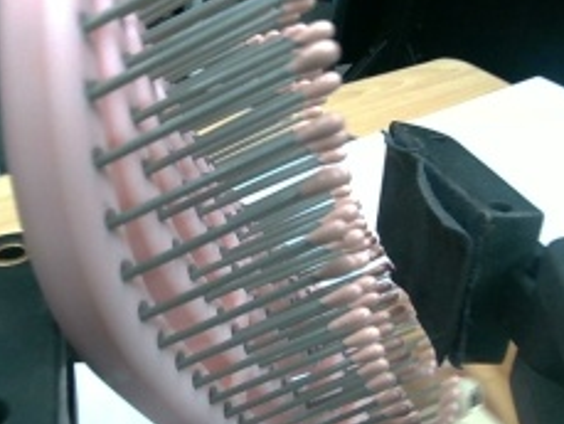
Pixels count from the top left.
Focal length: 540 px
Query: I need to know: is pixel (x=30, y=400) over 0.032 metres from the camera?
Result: yes
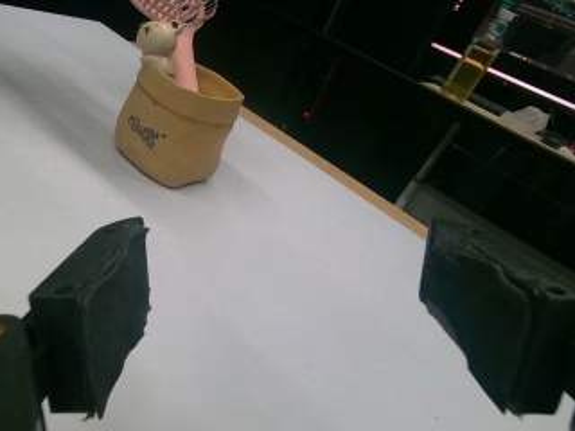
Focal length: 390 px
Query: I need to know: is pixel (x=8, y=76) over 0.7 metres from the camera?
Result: no
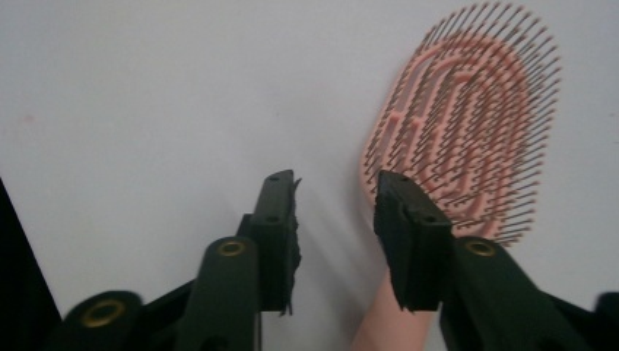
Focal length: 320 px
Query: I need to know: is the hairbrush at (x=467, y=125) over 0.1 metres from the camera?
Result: yes
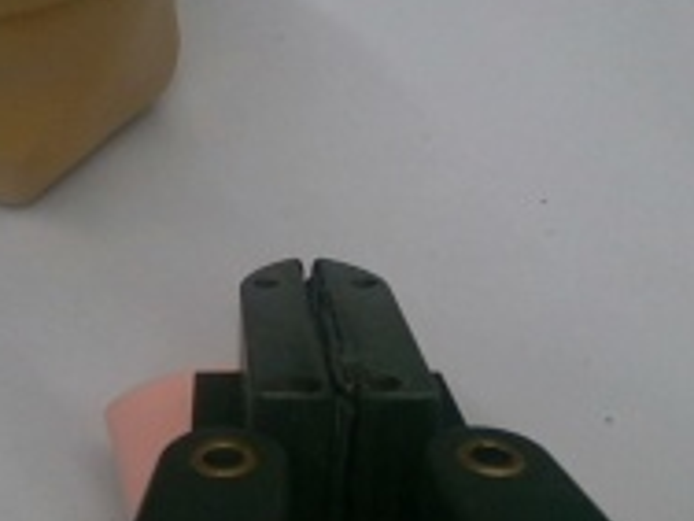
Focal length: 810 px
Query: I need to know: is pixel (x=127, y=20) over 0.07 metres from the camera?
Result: yes
